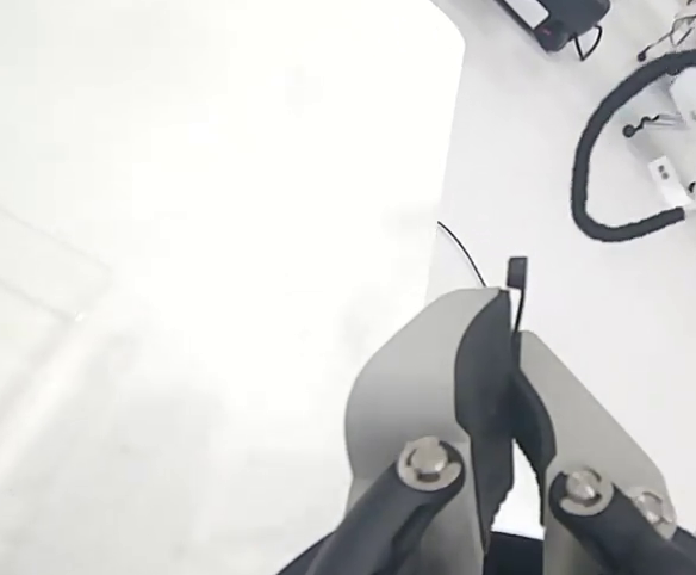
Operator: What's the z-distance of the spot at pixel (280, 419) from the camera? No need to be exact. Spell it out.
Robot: thirty centimetres
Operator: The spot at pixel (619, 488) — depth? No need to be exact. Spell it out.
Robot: eight centimetres
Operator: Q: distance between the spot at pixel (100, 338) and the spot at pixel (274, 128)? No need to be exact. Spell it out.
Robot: nineteen centimetres
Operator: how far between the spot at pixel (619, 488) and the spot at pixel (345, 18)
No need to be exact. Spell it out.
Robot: fifty-two centimetres
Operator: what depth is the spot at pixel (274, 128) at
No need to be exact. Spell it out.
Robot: forty-one centimetres
